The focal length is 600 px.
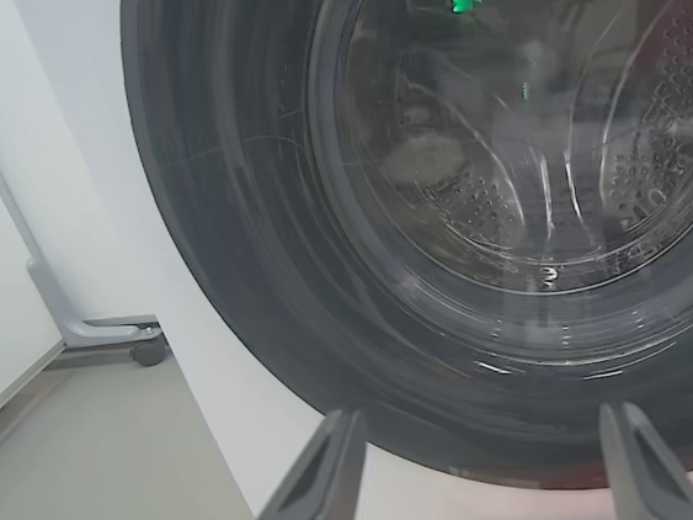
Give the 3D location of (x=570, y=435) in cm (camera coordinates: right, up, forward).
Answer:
(15.6, -12.2, 39.2)

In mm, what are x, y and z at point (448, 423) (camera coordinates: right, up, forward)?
(73, -118, 421)

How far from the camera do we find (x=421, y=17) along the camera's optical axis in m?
0.403

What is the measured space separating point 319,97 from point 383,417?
219mm

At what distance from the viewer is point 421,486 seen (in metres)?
0.481

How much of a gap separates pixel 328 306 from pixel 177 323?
137mm

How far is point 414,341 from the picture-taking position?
1.417ft

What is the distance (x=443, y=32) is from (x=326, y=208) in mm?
137

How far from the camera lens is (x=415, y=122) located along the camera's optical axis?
434mm

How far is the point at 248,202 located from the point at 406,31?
14.9 centimetres

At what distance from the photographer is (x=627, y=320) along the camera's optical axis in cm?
40.2

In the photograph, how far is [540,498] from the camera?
452mm

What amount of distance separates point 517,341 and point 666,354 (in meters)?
0.105

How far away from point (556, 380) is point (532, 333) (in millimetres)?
40

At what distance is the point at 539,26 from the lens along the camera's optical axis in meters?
0.388

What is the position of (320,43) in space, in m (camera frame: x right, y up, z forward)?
(-0.013, 0.131, 0.404)

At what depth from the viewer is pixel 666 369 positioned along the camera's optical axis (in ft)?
1.208

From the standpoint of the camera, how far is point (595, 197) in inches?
16.26
